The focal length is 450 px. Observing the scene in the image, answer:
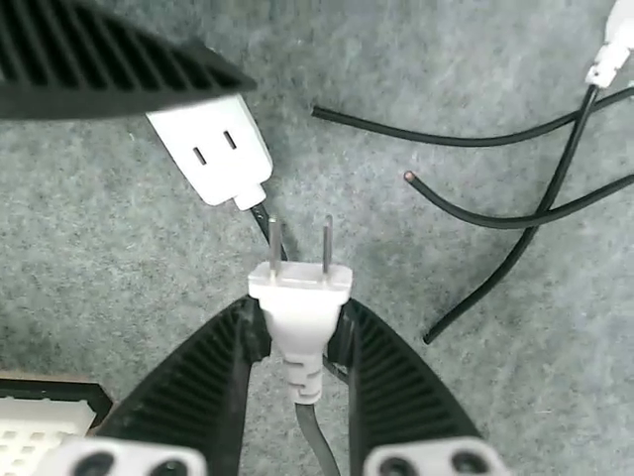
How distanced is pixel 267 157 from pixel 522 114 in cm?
10.3

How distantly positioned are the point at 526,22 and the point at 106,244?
0.604 feet

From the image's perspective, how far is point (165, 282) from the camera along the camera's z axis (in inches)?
7.44

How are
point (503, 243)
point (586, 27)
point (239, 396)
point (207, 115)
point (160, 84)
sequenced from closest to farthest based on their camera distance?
point (160, 84), point (239, 396), point (207, 115), point (586, 27), point (503, 243)

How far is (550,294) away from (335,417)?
11.9 cm

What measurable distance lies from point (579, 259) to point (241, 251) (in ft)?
0.498

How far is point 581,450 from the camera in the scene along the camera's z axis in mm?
245

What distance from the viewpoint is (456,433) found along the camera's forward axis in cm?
7.9

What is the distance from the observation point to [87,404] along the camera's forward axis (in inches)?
7.89

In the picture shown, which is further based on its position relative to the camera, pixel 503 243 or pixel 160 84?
pixel 503 243

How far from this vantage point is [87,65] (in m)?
0.065

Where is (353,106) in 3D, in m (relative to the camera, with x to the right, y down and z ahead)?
(0.010, -0.051, 0.172)

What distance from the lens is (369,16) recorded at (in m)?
0.162

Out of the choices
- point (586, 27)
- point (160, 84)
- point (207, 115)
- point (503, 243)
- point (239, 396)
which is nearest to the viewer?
point (160, 84)

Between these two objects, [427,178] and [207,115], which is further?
[427,178]

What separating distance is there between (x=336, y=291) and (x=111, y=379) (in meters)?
0.146

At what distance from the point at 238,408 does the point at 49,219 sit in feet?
0.435

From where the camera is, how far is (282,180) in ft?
0.589

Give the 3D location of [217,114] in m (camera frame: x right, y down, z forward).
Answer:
(-0.037, -0.042, 0.150)

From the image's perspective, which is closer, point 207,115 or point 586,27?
point 207,115

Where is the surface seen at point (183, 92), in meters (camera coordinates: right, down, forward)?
(-0.023, -0.024, 0.073)

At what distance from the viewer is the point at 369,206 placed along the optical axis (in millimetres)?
187

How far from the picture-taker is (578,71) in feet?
0.575
